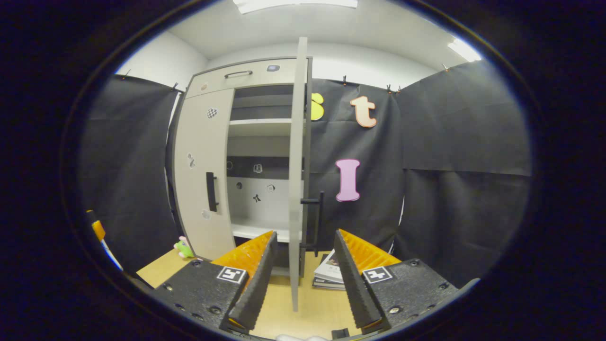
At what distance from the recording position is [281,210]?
79.9cm

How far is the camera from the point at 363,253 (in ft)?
0.307

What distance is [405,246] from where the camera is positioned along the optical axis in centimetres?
86.5

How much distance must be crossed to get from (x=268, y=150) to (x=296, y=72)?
23.16 inches

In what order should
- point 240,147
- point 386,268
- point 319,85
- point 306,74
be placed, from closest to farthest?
point 386,268 < point 306,74 < point 240,147 < point 319,85

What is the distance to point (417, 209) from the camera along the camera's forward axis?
0.833 metres

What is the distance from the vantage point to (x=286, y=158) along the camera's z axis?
0.763m

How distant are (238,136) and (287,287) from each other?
916mm

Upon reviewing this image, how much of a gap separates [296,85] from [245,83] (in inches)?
15.40

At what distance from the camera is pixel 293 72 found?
0.427m

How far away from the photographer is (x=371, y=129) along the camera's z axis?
97.2 cm

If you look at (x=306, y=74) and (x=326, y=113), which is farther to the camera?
(x=326, y=113)

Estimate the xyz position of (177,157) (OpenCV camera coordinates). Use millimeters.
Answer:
(-481, -75, 429)

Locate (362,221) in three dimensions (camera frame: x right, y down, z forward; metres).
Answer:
(0.428, 0.396, 1.010)

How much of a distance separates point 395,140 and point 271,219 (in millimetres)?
1063

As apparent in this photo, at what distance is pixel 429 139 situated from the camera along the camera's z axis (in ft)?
2.365

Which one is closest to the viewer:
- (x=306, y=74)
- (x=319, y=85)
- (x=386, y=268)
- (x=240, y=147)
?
(x=386, y=268)

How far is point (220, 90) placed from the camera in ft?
1.394

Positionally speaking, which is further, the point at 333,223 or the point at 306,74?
the point at 333,223

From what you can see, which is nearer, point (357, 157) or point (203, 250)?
point (203, 250)

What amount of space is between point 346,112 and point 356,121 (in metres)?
0.103

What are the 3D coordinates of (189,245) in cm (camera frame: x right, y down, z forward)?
(-52.9, 37.3, 47.9)

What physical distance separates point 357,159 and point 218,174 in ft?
2.724
